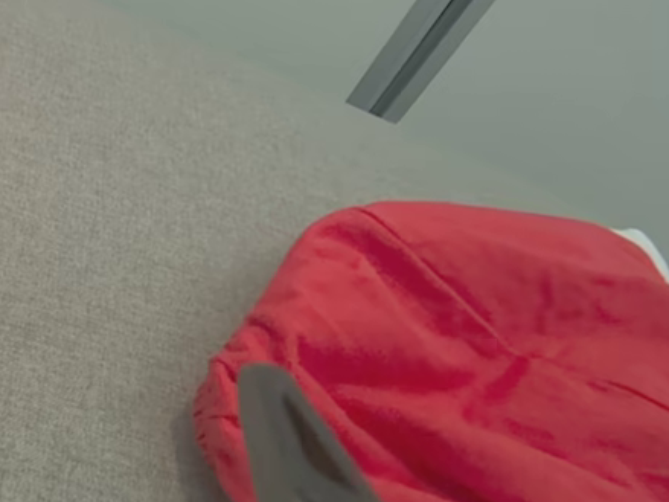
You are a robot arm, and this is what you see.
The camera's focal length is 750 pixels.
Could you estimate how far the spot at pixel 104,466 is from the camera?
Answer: About 17.4 centimeters.
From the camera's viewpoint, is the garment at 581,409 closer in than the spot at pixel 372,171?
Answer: Yes.
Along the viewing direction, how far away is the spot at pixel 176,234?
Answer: About 25.1 centimeters.
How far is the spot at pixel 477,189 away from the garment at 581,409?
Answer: About 21.0 centimeters.
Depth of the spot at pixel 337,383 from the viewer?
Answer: About 20.0 centimeters.
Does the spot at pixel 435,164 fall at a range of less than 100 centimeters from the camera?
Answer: Yes.
